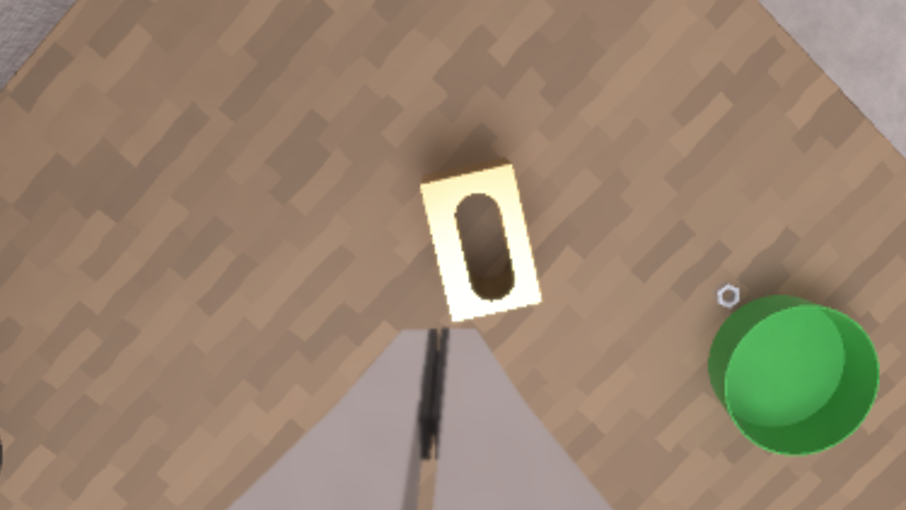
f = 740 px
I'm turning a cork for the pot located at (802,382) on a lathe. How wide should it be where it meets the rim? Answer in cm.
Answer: 11.1
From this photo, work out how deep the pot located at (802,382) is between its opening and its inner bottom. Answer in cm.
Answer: 4.0
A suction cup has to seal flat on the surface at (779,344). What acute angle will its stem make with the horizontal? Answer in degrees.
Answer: 90
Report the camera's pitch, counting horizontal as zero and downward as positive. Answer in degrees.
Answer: 79
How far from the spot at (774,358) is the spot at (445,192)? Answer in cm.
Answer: 29.4
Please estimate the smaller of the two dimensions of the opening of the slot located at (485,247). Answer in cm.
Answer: 3.0
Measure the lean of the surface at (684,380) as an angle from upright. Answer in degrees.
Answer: 90
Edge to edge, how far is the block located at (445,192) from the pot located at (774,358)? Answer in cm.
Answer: 14.7
